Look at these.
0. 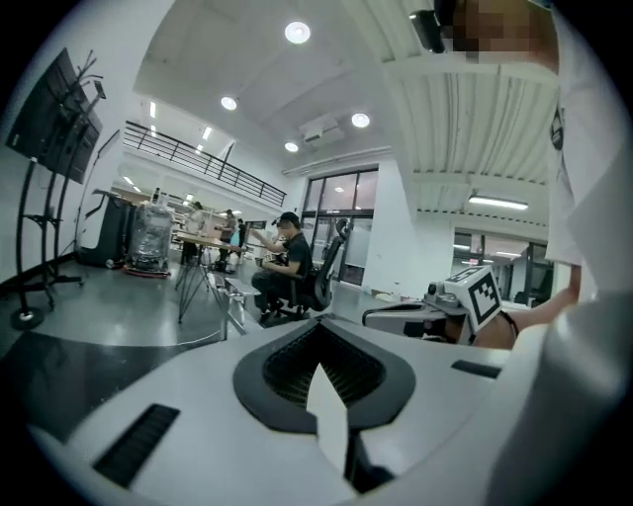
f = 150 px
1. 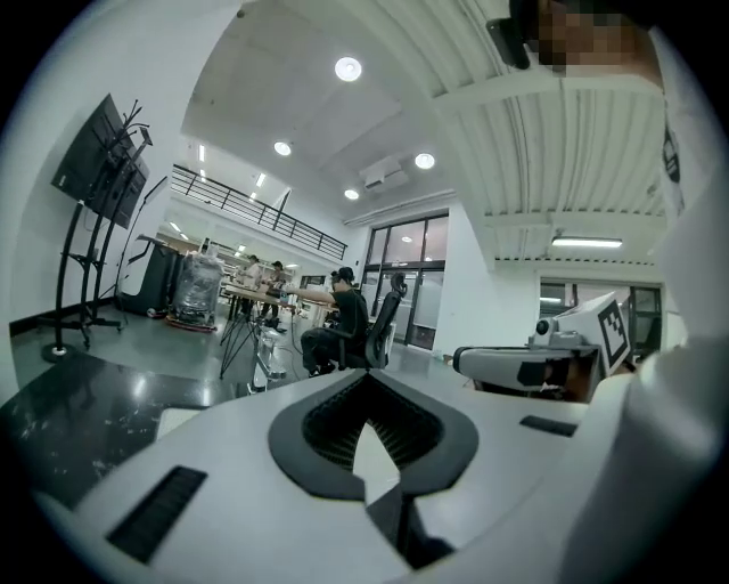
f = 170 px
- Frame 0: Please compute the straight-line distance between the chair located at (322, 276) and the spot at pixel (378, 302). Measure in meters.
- about 2.9 m
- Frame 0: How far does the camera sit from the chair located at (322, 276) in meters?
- about 1.3 m
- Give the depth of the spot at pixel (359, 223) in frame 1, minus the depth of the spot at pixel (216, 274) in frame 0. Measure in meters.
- 4.6 m
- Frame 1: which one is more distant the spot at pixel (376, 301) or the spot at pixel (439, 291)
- the spot at pixel (376, 301)
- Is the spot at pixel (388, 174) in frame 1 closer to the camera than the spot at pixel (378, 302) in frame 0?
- no
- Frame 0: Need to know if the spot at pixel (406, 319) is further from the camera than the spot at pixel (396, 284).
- no
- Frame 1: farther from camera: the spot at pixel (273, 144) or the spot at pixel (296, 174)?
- the spot at pixel (296, 174)
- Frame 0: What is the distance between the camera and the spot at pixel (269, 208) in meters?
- about 6.5 m
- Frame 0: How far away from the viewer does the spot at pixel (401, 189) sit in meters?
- about 4.1 m
